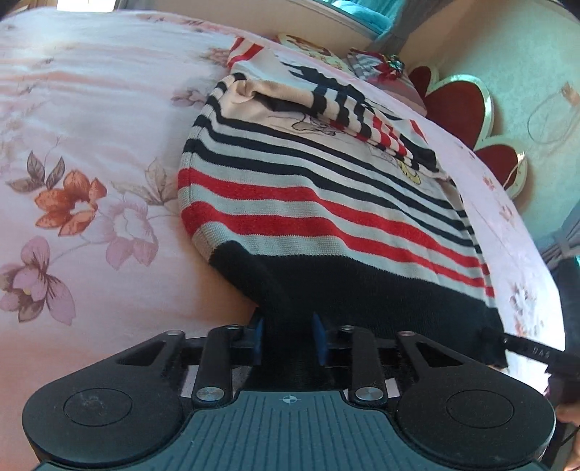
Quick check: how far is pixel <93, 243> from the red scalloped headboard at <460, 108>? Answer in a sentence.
The distance separating pixel <93, 243> and the red scalloped headboard at <460, 108> is roughly 78.3 in.
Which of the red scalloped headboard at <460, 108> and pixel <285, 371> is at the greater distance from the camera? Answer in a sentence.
In terms of distance to the camera, between the red scalloped headboard at <460, 108> and pixel <285, 371> the larger belongs to the red scalloped headboard at <460, 108>.
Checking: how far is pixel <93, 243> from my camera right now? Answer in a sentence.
Pixel <93, 243> lies at roughly 5.3 in from the camera.
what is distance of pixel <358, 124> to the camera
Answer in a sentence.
Pixel <358, 124> is at a depth of 13.4 in.
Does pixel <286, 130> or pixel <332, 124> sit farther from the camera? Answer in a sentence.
Of pixel <286, 130> and pixel <332, 124>, the more remote from the camera is pixel <332, 124>.
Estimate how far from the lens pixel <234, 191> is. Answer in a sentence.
The range from the camera to pixel <234, 191> is 8.0 in.
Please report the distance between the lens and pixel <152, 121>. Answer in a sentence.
Relative to the camera, pixel <152, 121> sits at a depth of 8.5 in.
